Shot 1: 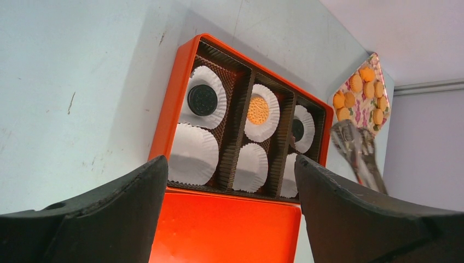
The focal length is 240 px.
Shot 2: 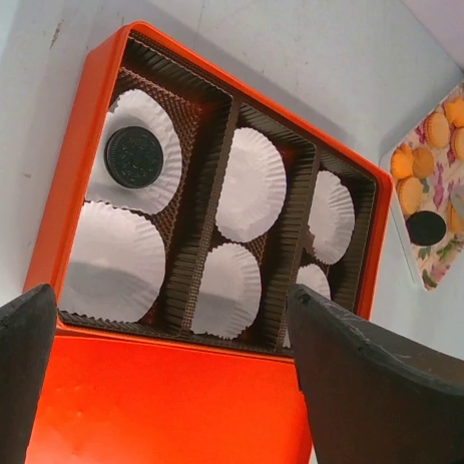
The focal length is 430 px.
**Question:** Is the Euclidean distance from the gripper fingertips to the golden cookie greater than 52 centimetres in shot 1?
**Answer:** no

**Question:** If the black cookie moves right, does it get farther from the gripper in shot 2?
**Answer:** no

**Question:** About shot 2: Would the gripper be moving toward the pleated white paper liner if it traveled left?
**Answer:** yes

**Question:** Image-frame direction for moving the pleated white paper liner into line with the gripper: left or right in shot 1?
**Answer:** right

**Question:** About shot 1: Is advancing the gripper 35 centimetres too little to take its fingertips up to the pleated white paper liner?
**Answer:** no

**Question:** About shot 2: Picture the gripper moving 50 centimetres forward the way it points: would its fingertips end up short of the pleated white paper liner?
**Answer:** no

